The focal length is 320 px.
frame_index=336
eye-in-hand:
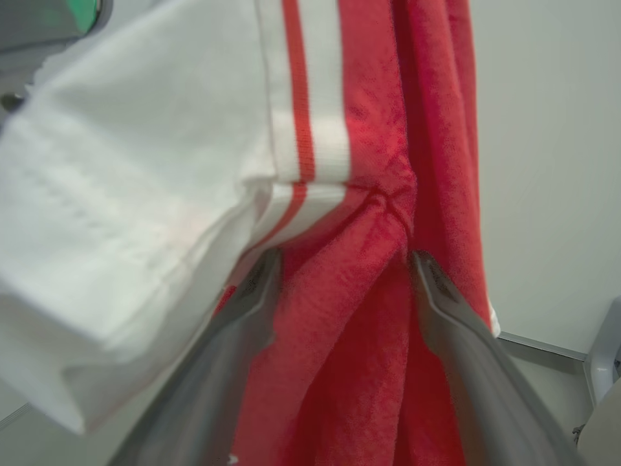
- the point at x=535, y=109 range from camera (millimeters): 506
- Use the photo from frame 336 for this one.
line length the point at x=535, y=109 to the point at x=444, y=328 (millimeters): 603
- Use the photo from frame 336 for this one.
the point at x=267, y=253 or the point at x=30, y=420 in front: point at x=267, y=253
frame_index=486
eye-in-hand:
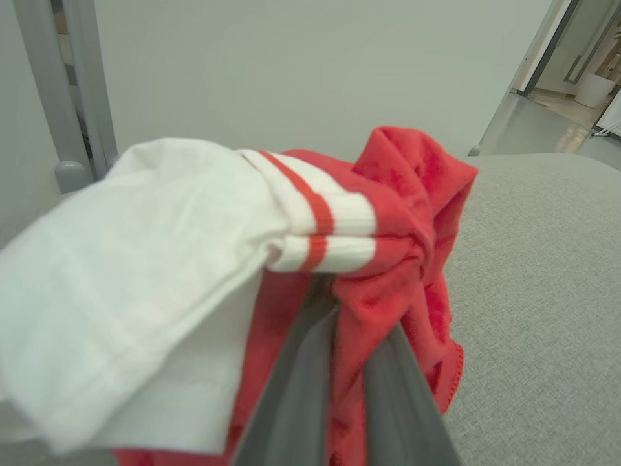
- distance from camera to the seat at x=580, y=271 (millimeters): 281
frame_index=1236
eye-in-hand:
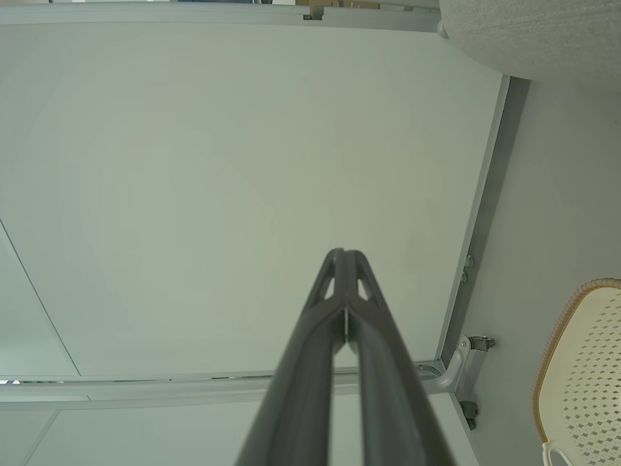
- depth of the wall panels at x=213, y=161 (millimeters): 733
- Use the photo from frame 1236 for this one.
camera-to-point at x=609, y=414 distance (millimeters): 427
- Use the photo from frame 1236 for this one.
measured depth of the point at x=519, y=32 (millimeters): 243
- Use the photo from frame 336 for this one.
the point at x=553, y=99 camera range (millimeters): 488
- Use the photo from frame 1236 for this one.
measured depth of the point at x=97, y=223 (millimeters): 800
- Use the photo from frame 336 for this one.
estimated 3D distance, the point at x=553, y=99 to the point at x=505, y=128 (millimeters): 82
